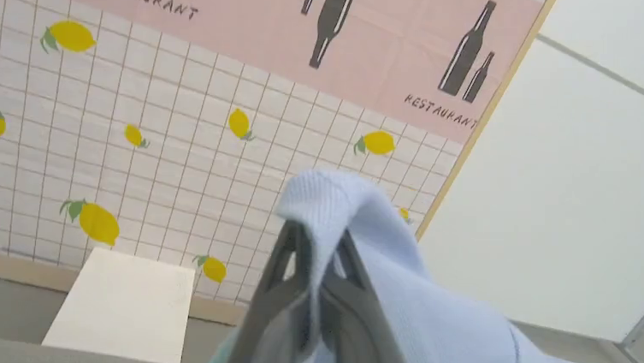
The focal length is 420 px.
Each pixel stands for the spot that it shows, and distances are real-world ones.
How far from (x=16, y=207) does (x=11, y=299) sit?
0.19 metres

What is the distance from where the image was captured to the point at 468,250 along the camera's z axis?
3.899 ft

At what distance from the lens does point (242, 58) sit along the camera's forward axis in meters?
0.71

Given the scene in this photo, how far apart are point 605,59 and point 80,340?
1.21 meters

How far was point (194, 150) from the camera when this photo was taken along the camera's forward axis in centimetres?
76.1

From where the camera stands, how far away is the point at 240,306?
0.93 meters

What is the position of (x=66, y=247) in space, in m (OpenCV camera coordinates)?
(-0.507, 0.130, 0.796)

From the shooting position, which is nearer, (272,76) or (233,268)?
(272,76)

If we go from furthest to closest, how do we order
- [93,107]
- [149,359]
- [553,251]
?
1. [553,251]
2. [93,107]
3. [149,359]

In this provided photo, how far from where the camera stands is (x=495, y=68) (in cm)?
79.8

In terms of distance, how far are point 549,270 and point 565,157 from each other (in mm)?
367

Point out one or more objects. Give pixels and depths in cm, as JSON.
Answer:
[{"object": "white box", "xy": [122, 305], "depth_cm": 71.2}]

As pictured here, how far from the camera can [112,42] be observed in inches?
25.99

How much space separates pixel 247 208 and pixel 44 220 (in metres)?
0.39

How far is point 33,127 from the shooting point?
69.2 cm

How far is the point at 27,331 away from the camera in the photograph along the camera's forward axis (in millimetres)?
731

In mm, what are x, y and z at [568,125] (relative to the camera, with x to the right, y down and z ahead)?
(601, -138, 1069)
